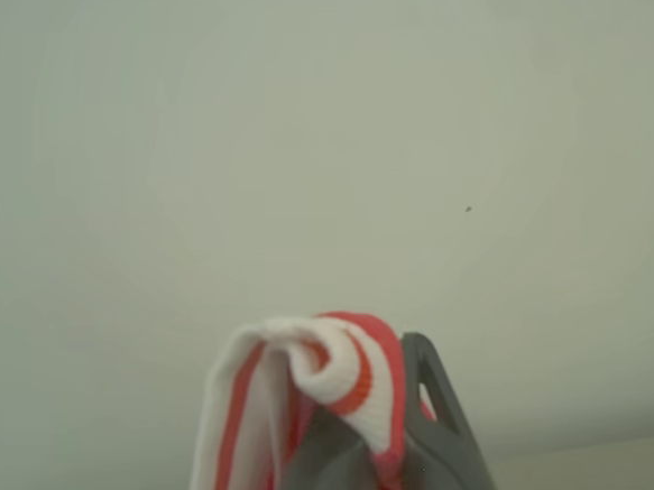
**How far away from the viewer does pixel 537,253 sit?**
about 47.9 cm

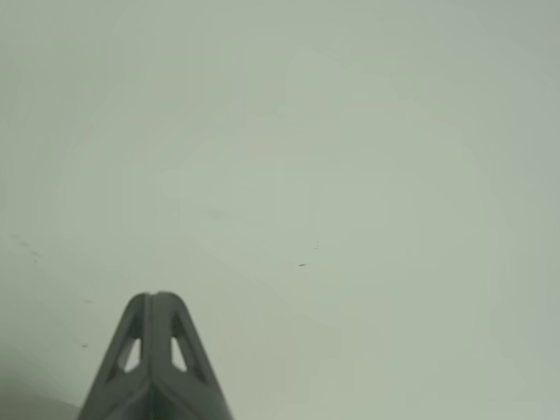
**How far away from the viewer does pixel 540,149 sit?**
about 55.2 cm

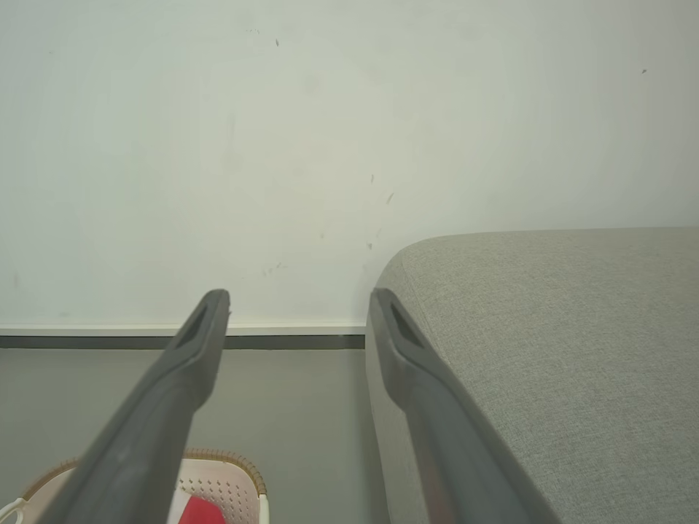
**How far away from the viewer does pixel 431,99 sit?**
about 58.4 cm

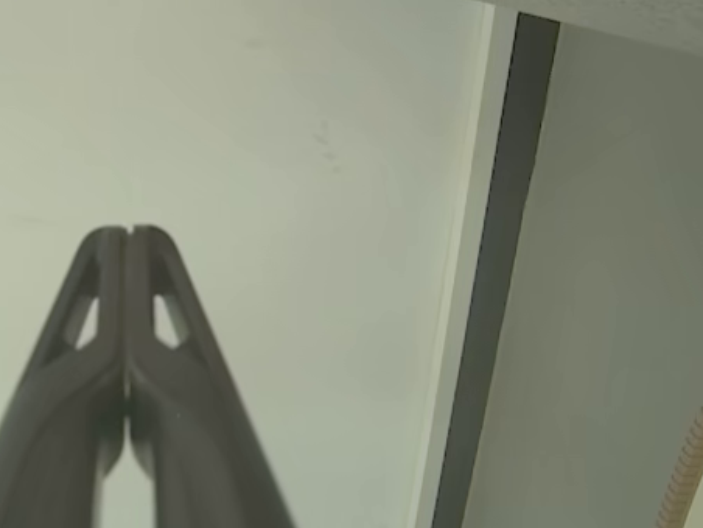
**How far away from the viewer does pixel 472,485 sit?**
about 92.0 cm

